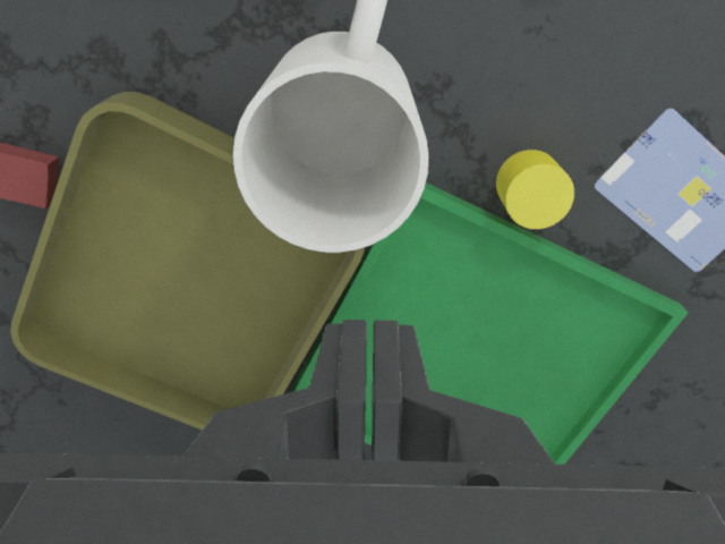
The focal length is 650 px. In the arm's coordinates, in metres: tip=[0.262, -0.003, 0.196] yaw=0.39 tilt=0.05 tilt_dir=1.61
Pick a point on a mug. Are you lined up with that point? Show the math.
Mug: at (333, 141)
Going straight down, the gripper lands at: (366, 125)
Error right in the image ≈ -0.016 m
Error up in the image ≈ -0.008 m
Image right, in the arm's axes = (cos(yaw), sin(yaw)) = (cos(0.39), sin(0.39)) = (0.925, 0.380)
Image up, in the arm's axes = (-sin(yaw), cos(yaw)) = (-0.380, 0.925)
Move = error right × image right + error up × image up = -0.016 × (0.925, 0.380) + (-0.008) × (-0.380, 0.925) = (-0.012, -0.013) m
Goal = tip + move = (0.262, -0.003) + (-0.012, -0.013) = (0.250, -0.016) m
Length of the move = √((-0.012)² + (-0.013)²) = 0.018 m
Lined up (within 0.02 m)? 0.018 < 0.02, so yes
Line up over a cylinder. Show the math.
Cylinder: at (535, 189)
Going straight down, the gripper lands at: (366, 125)
Error right in the image ≈ 0.084 m
Error up in the image ≈ -0.026 m
Image right, in the arm's axes = (cos(yaw), sin(yaw)) = (cos(0.39), sin(0.39)) = (0.925, 0.380)
Image up, in the arm's axes = (-sin(yaw), cos(yaw)) = (-0.380, 0.925)
Move = error right × image right + error up × image up = 0.084 × (0.925, 0.380) + (-0.026) × (-0.380, 0.925) = (0.088, 0.008) m
Goal = tip + move = (0.262, -0.003) + (0.088, 0.008) = (0.350, 0.005) m
Length of the move = √(0.088² + 0.008²) = 0.088 m
Lined up to begin with (within 0.02 m)? 0.088 ≥ 0.02, so no
